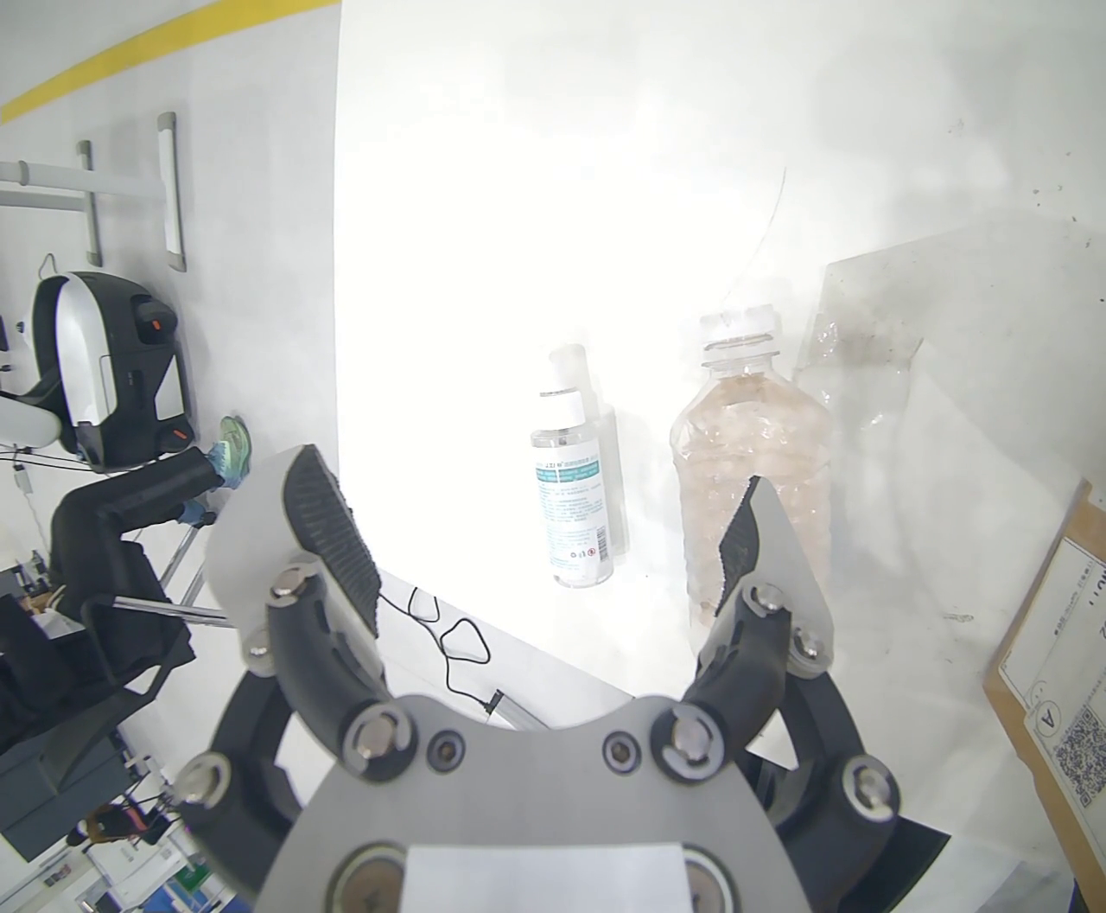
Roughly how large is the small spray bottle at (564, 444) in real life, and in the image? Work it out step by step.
Actual size: about 13.3 cm
Endpoints: (551, 358), (586, 586)
Size in the image = sqrt((586 - 551)^2 + (586 - 358)^2) = 231 px
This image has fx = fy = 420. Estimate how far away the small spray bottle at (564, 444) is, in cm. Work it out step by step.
Distance from the camera = focal length * actual size / size in the image = 420 * 13.3 / 231 = 24.2 cm
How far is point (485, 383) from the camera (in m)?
0.275
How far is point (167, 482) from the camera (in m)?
1.249
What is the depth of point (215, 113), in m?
1.096
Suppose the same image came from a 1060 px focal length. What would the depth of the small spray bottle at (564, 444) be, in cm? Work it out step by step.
Distance from the camera = focal length * actual size / size in the image = 1060 * 13.3 / 231 = 61.0 cm
